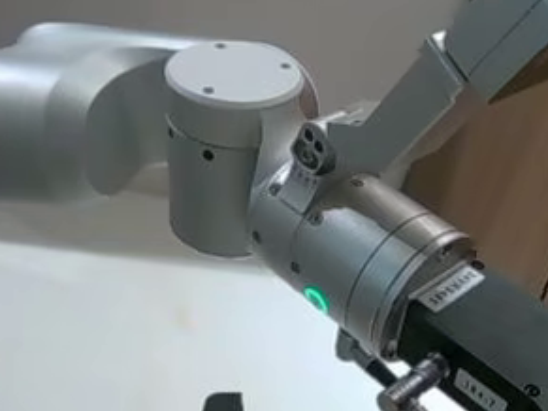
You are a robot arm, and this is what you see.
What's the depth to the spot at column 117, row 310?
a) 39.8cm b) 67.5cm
b
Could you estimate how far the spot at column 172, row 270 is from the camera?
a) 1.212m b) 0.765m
b
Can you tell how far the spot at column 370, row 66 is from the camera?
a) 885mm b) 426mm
a
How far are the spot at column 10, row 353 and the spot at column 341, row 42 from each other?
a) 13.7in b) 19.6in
b
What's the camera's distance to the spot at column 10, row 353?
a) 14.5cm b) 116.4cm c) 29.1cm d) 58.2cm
d
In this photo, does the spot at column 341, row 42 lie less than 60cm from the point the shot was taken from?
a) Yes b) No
b
